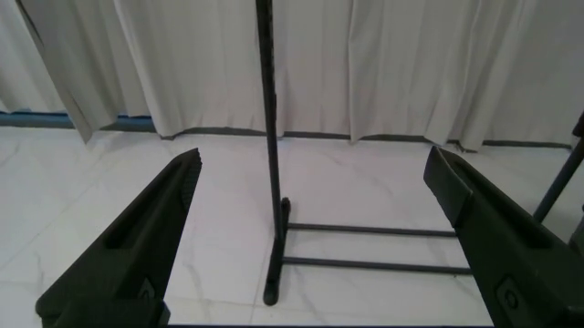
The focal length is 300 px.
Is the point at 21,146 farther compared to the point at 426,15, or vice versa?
the point at 21,146

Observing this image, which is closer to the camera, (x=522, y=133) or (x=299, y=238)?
(x=299, y=238)

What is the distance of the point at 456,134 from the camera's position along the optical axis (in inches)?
55.66

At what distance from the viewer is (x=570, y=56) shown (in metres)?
1.204

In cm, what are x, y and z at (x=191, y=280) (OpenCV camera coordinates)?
(-29.2, 33.9, 87.4)

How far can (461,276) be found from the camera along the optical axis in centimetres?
86.3

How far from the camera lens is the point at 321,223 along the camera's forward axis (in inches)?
41.81

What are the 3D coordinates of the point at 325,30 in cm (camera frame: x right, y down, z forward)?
(15.3, -58.8, 127.9)

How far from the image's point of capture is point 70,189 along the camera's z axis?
4.032ft

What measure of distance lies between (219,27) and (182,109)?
45.5 cm

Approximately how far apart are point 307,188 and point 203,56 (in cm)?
79.4

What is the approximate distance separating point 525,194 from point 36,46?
6.816 feet

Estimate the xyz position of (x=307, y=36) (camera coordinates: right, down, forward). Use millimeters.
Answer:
(76, -572, 1309)

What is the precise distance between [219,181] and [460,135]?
3.757ft

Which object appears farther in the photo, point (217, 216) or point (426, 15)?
point (426, 15)

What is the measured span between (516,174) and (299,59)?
1.077 m

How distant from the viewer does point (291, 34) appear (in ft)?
4.288

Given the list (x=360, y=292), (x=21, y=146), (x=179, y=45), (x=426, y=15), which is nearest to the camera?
(x=360, y=292)

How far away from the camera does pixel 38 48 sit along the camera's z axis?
121.9 cm

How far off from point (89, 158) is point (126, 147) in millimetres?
167

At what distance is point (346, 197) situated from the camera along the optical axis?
3.842 ft

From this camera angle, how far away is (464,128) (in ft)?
4.536

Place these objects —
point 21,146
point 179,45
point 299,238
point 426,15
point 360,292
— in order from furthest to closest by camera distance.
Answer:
point 21,146, point 179,45, point 426,15, point 299,238, point 360,292
